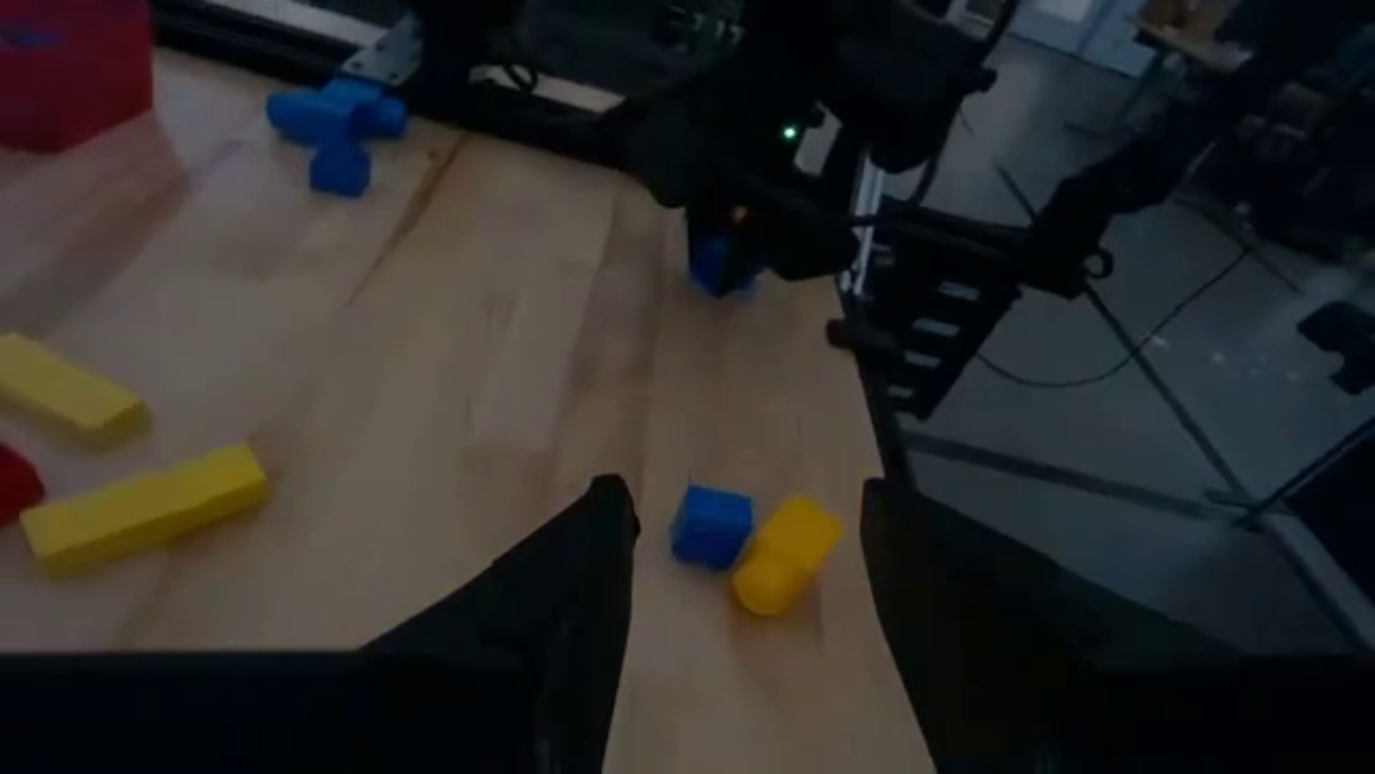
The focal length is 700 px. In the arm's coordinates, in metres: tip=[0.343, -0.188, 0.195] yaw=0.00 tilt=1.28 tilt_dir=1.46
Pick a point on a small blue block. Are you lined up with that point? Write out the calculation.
Small blue block: pixel (714, 523)
Going straight down, the gripper lands: below the image
Error right in the image: about 0.053 m
Error up in the image: about 0.142 m
Image right, in the arm's axes = (cos(yaw), sin(yaw)) = (cos(0.00), sin(0.00)) = (1.000, 0.000)
Image up, in the arm's axes = (-sin(yaw), cos(yaw)) = (0.000, 1.000)
Move = error right * image right + error up * image up = 0.053 * (1.000, 0.000) + 0.142 * (0.000, 1.000) = (0.053, 0.142) m
Target = tip + move = (0.343, -0.188) + (0.053, 0.142) = (0.396, -0.046) m
Distance to move = sqrt(0.053^2 + 0.142^2) = 0.152 m
Lined up (within 0.02 m)? 0.152 >= 0.02, so no
